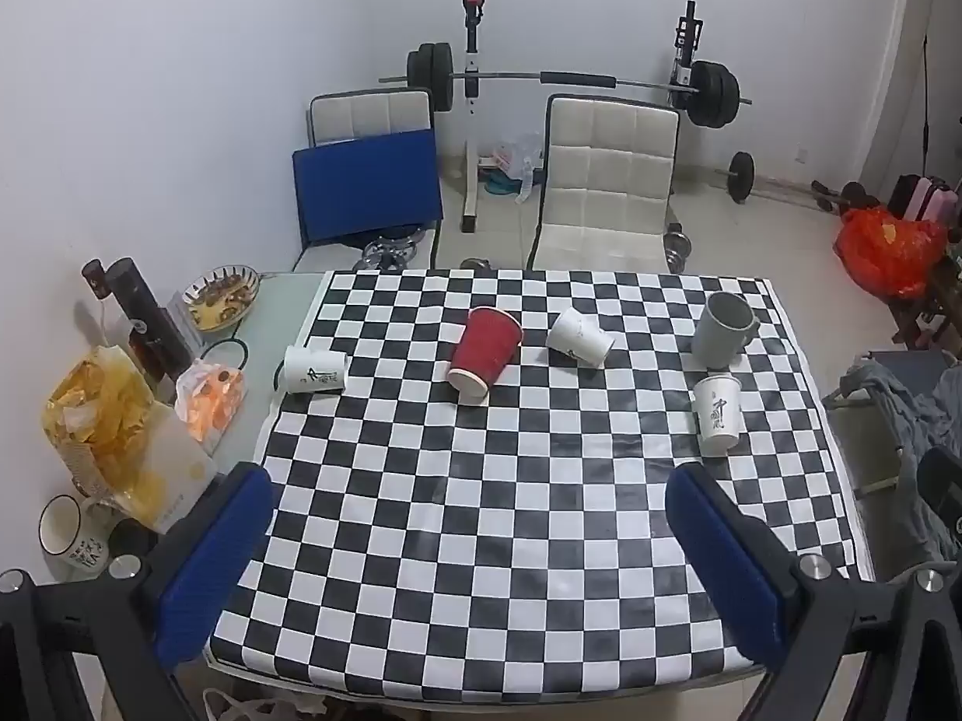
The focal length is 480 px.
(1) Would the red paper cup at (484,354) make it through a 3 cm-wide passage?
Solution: No.
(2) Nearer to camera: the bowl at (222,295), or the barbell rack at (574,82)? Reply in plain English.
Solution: In the depth comparison of the bowl at (222,295) and the barbell rack at (574,82), the closer one is the bowl.
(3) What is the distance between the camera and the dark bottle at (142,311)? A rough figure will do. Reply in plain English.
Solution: The estimated depth of the dark bottle at (142,311) from the camera is 57 cm.
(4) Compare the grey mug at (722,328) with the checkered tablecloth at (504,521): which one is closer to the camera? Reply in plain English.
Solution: Of the checkered tablecloth at (504,521) and the grey mug at (722,328), the one nearer the lens is the checkered tablecloth.
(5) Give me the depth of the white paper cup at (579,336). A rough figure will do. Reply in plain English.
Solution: The range from the camera to the white paper cup at (579,336) is 69 cm.
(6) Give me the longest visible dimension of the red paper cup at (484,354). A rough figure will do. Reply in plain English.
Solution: Tip to tip, the red paper cup at (484,354) measures about 14 cm.
